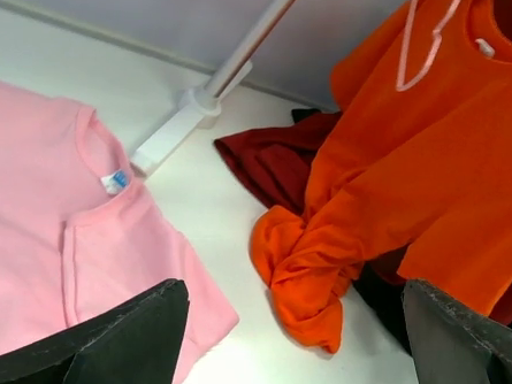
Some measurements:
Viewed in portrait after an anticlockwise quarter-turn, does the orange shirt seen at <452, 168> lie toward the bottom or top?
=> top
Was the camera aimed too far left to have the t-shirt seen at <53, 233> centred?
=> no
